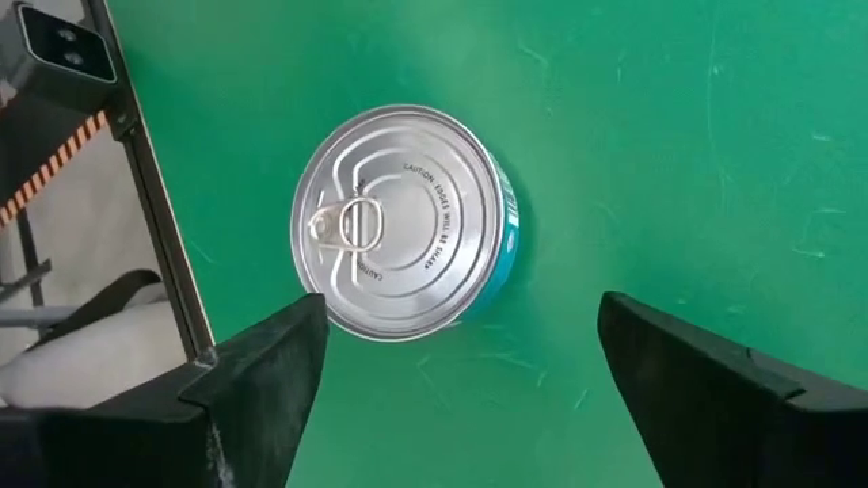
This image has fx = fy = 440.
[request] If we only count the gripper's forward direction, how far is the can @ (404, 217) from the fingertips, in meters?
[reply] Approx. 0.06 meters
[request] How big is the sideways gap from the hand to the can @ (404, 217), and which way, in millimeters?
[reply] Left by 21 millimeters
